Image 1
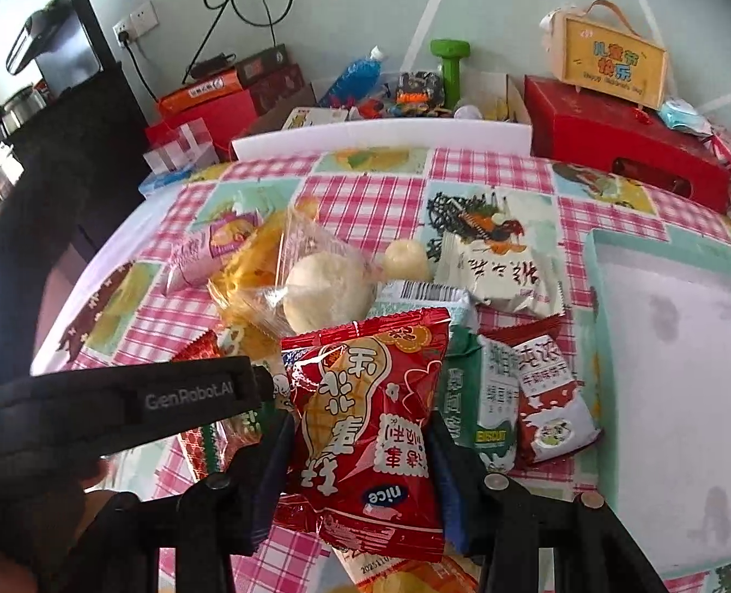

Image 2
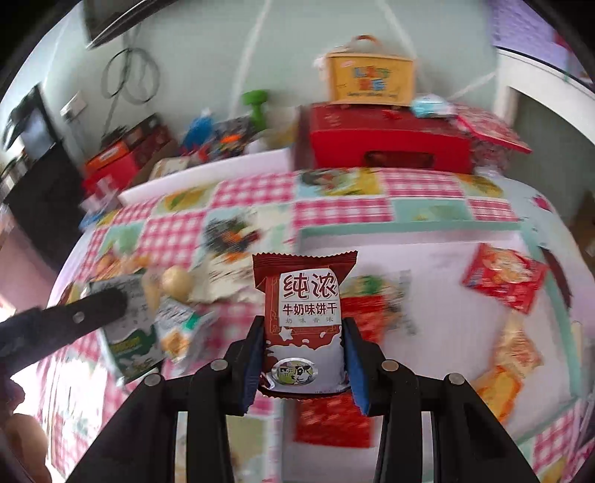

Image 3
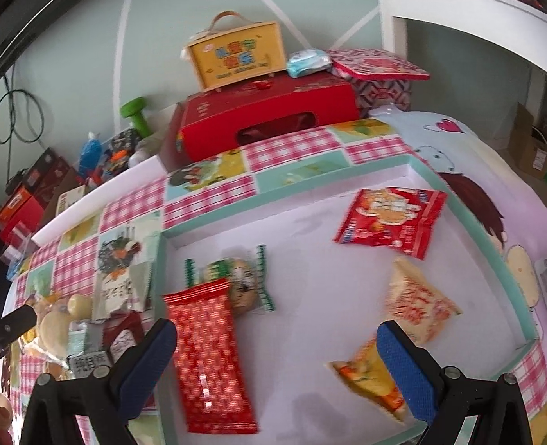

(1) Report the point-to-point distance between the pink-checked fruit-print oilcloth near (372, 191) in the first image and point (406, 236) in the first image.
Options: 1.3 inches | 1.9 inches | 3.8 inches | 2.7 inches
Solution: 2.7 inches
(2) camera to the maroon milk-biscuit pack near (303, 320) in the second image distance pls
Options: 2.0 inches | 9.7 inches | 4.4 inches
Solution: 4.4 inches
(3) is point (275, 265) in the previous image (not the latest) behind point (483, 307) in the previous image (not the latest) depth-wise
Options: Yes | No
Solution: No
